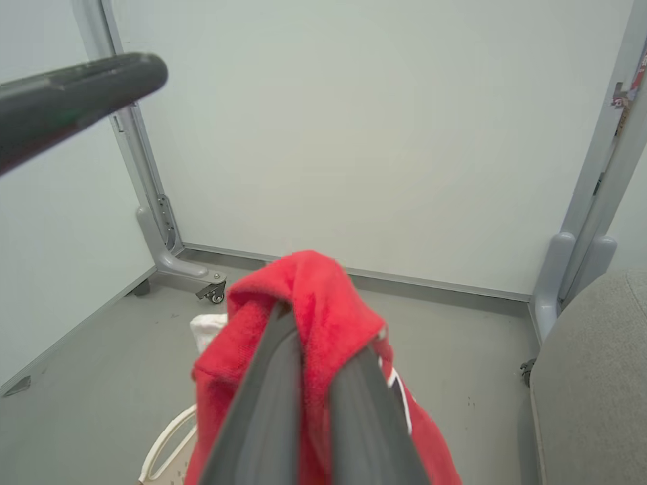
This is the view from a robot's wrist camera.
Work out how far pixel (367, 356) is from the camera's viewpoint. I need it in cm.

7.3

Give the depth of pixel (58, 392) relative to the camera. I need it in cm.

65.0

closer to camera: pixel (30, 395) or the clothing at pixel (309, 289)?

clothing at pixel (309, 289)

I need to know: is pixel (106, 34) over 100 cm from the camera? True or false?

False.

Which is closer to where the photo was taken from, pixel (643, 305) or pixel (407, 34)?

pixel (643, 305)

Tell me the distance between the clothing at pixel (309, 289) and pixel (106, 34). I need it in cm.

89.9

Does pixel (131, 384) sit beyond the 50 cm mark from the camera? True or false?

True.

